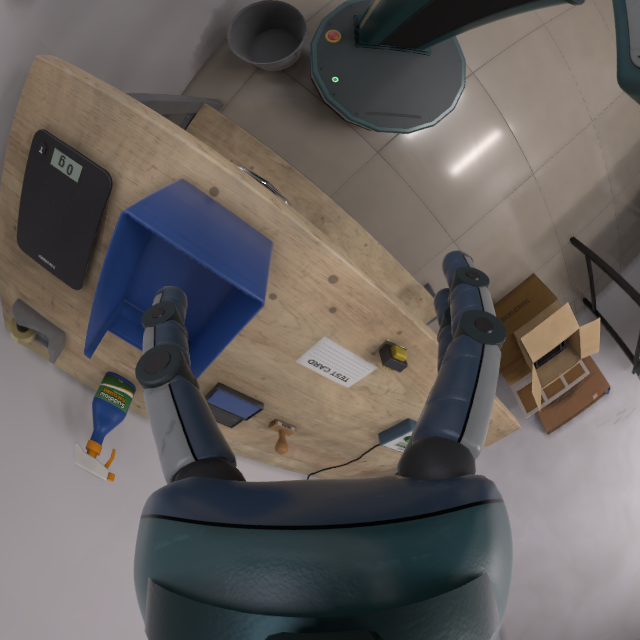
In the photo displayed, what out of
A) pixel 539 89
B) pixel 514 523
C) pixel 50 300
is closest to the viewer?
pixel 50 300

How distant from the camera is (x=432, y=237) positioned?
4.222 feet

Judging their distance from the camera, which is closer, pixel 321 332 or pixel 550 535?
pixel 321 332

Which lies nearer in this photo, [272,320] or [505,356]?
[272,320]

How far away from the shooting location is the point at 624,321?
126.6 centimetres

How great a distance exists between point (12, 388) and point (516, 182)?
2035mm

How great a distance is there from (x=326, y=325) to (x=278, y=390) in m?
0.190

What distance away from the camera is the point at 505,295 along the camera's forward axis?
1533 mm

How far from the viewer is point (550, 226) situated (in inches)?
47.49

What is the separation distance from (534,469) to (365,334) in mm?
2042

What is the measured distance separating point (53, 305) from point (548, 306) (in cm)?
201.2

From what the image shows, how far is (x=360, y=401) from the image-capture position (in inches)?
22.56

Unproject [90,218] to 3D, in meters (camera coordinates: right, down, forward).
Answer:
(-0.302, -0.133, 0.270)

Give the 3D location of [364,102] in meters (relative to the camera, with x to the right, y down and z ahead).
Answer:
(0.141, -0.688, 0.706)

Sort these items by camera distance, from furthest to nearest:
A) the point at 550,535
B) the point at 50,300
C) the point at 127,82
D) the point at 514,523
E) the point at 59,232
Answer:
the point at 514,523 → the point at 550,535 → the point at 127,82 → the point at 50,300 → the point at 59,232

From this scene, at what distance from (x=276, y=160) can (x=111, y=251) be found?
78.0cm

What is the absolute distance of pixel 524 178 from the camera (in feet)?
3.430

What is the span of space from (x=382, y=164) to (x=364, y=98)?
384 mm

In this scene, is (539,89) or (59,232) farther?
(539,89)

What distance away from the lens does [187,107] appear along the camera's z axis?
592mm

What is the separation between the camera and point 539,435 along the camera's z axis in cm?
152.3

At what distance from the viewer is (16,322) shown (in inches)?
13.04

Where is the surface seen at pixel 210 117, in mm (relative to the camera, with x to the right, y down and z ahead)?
(-354, -655, 706)
